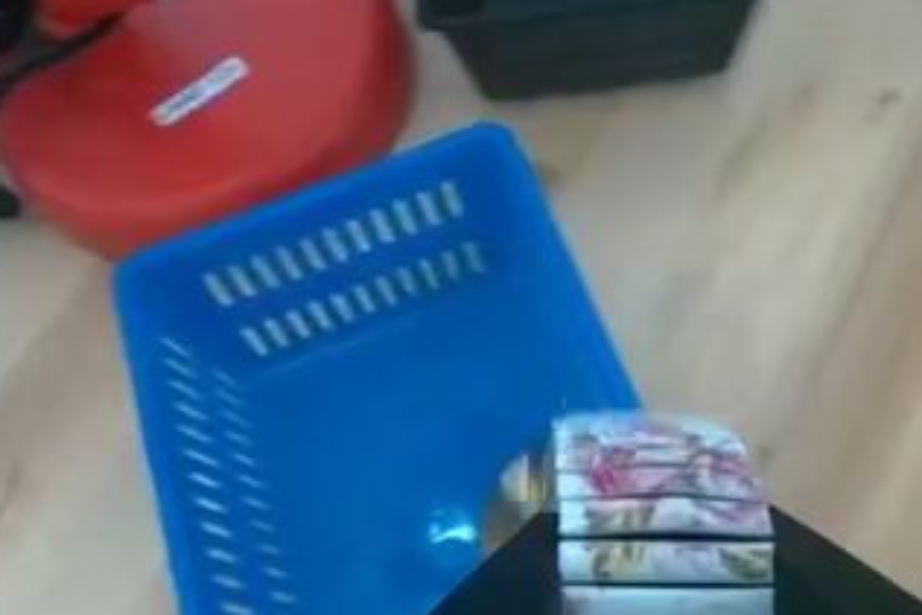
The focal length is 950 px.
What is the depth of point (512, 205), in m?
0.262
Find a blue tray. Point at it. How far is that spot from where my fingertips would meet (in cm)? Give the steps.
Where the fingertips would meet: pixel (660, 547), depth ~ 11.0 cm
Blue tray: pixel (369, 342), depth ~ 29.5 cm
Forward = object depth - fingertip depth = 29.5 - 11.0 = 18.5 cm
Right of the fingertips ~ -7.3 cm
Down from the fingertips ~ -3.2 cm
Straight-line distance = sqrt(forward**2 + right**2 + down**2) = sqrt(18.5**2 + (-7.3)**2 + (-3.2)**2) = 20.1 cm
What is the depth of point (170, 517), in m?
0.219
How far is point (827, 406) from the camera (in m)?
0.277
